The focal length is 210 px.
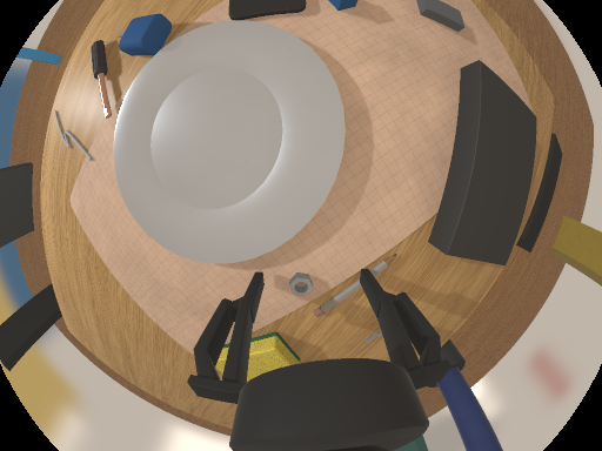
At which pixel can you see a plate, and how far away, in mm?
(228, 141), 150 mm

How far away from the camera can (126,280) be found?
19.5 cm

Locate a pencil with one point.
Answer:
(352, 288)

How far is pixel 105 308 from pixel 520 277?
9.254 feet

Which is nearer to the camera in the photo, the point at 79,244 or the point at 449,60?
the point at 449,60

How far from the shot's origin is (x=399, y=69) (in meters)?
0.133

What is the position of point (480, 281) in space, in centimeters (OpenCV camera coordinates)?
(25.3, 7.9, 20.6)

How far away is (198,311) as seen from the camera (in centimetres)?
20.6

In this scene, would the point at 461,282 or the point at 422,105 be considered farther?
the point at 461,282

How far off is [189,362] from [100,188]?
0.923 feet

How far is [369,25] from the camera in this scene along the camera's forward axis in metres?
0.119

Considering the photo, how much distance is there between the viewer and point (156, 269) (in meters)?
0.189

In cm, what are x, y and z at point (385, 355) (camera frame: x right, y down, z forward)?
(12.0, 18.6, 23.7)

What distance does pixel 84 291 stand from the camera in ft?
0.688

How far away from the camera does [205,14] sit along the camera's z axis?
109 millimetres

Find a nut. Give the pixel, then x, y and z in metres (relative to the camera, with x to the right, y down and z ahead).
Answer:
[301, 289], at (0.001, 0.061, 0.190)

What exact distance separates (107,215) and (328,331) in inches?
11.80

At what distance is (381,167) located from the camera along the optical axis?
162 millimetres

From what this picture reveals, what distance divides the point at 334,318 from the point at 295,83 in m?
0.229

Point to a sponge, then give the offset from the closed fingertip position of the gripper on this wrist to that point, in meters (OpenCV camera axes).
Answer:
(263, 355), offset (-0.051, 0.094, 0.009)

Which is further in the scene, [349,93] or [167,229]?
[167,229]

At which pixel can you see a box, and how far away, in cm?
(486, 170), 12.8 cm
